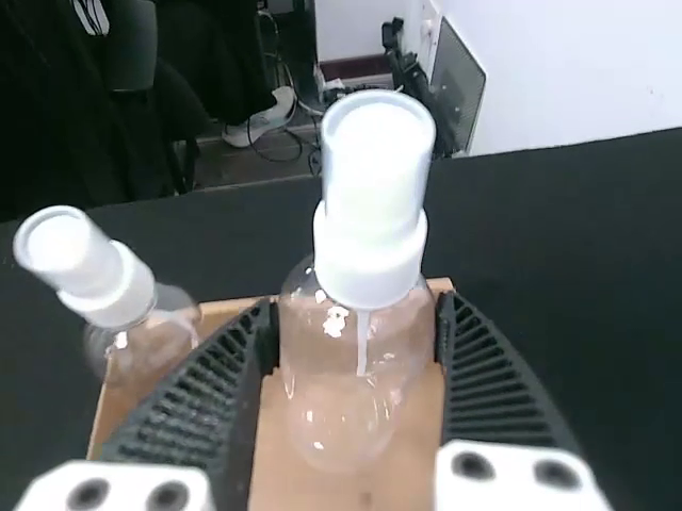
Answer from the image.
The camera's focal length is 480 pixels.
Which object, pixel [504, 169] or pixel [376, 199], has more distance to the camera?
pixel [504, 169]
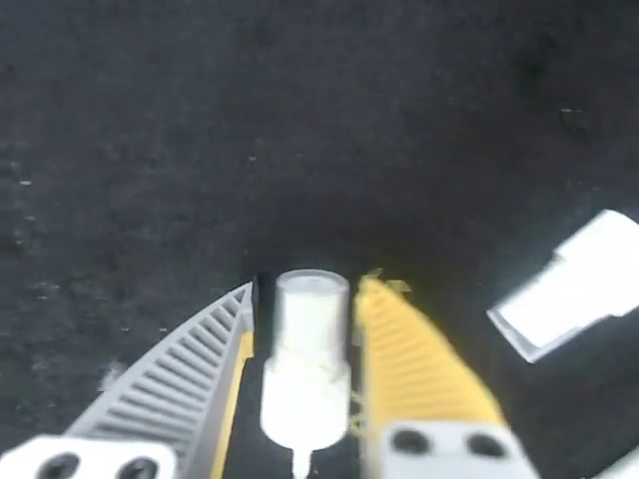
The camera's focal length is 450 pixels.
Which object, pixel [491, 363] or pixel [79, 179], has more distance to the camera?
pixel [491, 363]
